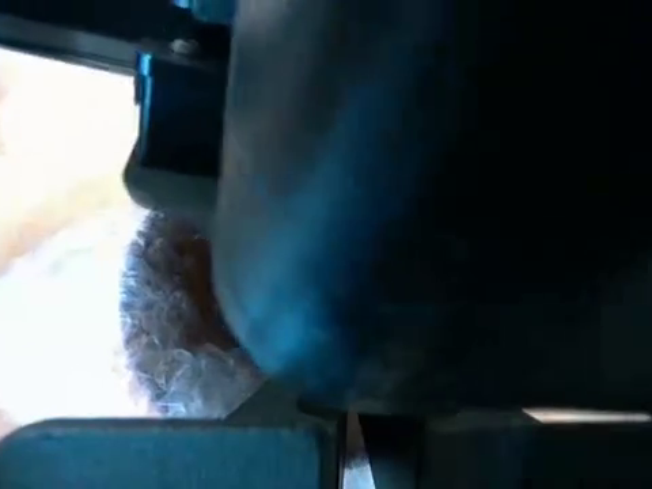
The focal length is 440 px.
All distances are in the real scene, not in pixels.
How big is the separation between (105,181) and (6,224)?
0.147ft

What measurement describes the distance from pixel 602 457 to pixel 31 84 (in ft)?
0.89

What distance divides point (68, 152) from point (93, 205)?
0.03m

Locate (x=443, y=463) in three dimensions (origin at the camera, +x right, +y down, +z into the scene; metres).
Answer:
(0.014, 0.026, 0.052)

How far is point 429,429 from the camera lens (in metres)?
0.06

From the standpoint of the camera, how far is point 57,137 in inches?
8.17

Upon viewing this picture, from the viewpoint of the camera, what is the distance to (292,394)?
6.3cm

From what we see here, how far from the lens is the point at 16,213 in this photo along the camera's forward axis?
0.19 m

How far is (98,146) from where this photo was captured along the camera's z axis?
210mm

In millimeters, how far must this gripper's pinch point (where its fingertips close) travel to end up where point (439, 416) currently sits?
54

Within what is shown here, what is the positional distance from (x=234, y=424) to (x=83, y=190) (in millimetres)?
197

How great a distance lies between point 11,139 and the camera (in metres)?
0.20

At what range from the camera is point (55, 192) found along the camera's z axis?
19.5cm

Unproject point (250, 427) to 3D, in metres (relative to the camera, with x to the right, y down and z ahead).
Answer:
(-0.006, 0.015, 0.035)

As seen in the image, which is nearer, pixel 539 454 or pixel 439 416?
pixel 539 454

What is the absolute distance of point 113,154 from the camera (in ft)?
0.69

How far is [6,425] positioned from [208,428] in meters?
0.17

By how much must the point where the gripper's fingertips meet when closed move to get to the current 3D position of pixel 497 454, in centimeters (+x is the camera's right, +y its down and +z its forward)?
(1.0, -0.1, -6.9)

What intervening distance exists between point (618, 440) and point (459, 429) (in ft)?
0.06

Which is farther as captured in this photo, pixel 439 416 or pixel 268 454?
pixel 439 416

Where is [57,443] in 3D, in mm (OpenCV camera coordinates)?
(-21, 16, 34)

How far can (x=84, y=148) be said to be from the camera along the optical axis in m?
0.21
